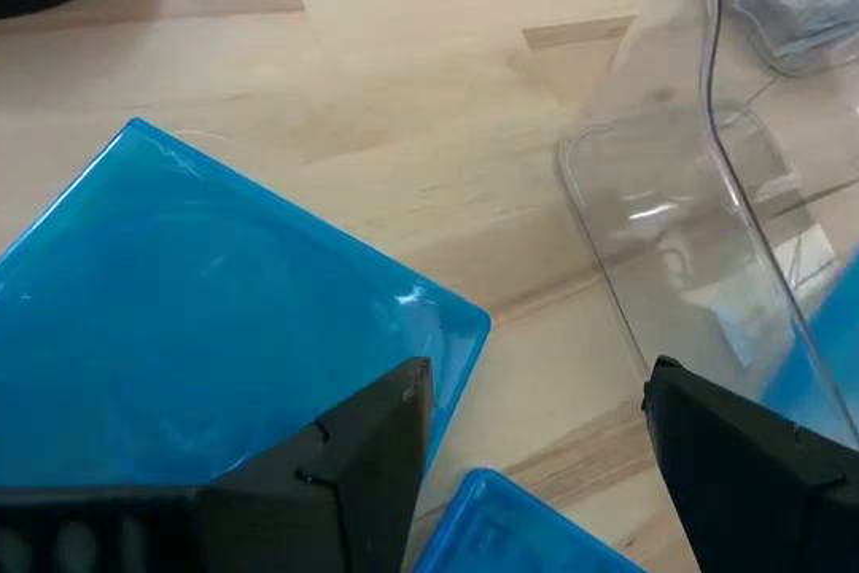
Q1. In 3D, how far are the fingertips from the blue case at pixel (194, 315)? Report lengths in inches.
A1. 4.6 inches

